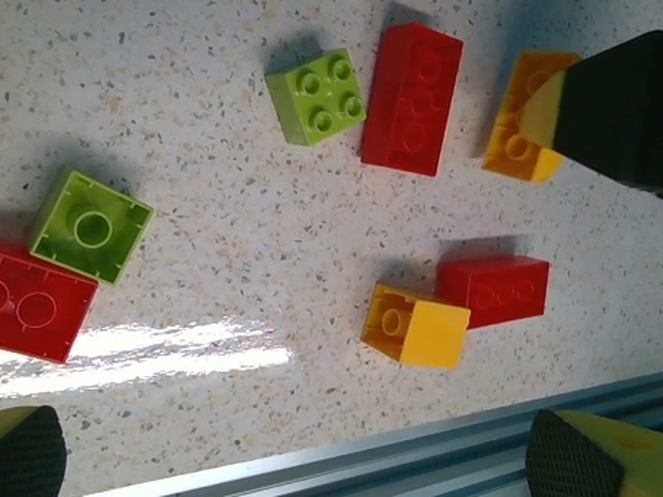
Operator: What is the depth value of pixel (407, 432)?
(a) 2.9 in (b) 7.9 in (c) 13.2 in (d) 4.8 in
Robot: (c) 13.2 in
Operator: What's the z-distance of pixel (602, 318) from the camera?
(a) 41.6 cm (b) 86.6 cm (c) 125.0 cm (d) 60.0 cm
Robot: (a) 41.6 cm
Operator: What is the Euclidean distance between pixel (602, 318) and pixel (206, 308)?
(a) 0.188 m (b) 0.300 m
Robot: (b) 0.300 m
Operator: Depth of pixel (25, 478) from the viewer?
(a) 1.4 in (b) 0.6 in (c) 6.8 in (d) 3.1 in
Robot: (d) 3.1 in
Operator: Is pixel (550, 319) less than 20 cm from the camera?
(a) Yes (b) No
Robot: (b) No
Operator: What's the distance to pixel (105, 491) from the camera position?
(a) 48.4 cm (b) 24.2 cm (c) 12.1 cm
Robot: (b) 24.2 cm
